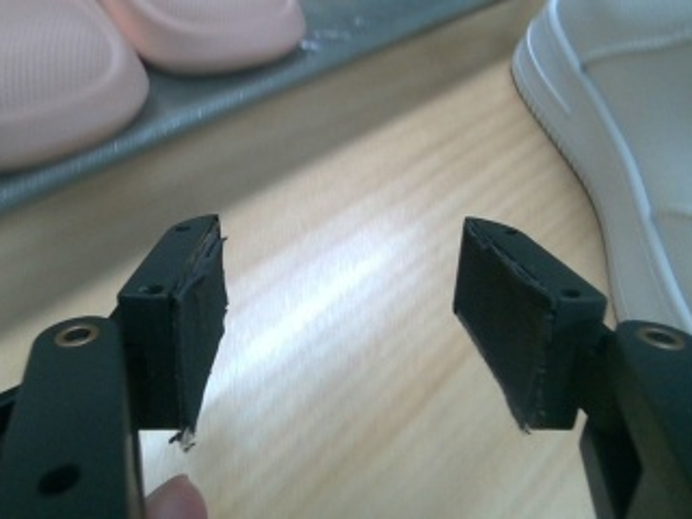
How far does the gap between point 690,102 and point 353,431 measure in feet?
0.547

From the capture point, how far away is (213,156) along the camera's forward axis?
0.196 meters

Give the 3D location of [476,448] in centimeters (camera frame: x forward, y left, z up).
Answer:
(15.7, -4.3, -6.2)

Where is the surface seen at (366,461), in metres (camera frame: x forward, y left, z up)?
(0.147, -0.006, -0.063)

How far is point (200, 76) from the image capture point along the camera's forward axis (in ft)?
0.685

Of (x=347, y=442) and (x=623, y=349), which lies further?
(x=347, y=442)

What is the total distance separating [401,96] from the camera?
244 millimetres

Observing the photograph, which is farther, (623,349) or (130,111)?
(130,111)

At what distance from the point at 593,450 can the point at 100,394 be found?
0.074 metres

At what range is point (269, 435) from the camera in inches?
5.67

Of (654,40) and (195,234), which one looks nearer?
(195,234)

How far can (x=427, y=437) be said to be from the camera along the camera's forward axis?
15.5 centimetres

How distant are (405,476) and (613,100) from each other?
0.178 metres

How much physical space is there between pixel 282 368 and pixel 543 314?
0.316 feet

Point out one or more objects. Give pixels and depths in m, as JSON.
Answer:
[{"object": "pink slippers", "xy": [16, 65], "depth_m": 0.154}]

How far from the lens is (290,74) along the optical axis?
0.226m

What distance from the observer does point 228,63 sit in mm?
202

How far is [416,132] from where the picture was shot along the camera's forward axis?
23.2 cm
